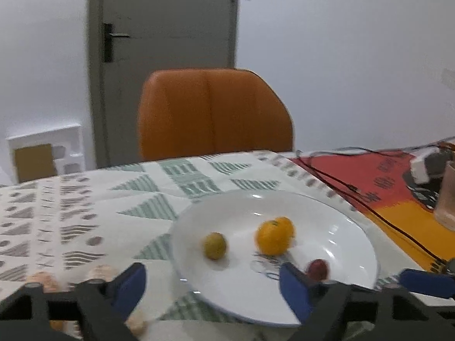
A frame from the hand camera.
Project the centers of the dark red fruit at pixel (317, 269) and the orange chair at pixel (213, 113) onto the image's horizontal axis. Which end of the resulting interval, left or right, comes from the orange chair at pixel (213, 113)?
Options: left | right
left
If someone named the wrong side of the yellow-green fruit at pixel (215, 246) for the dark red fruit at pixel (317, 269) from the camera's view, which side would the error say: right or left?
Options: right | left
left
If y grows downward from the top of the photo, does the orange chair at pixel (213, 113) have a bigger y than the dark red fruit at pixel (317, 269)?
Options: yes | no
no
